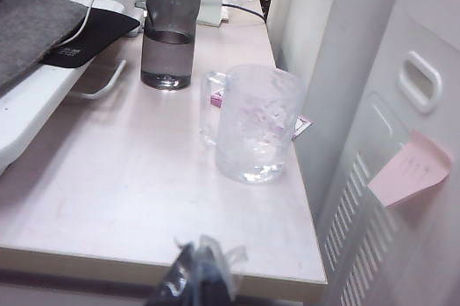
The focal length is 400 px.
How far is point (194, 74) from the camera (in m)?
0.611
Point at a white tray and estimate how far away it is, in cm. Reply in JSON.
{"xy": [0, 130], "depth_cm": 31.7}
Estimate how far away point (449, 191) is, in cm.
33.4
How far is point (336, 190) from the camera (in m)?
0.603
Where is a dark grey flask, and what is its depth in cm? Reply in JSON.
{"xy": [171, 12], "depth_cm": 50.6}
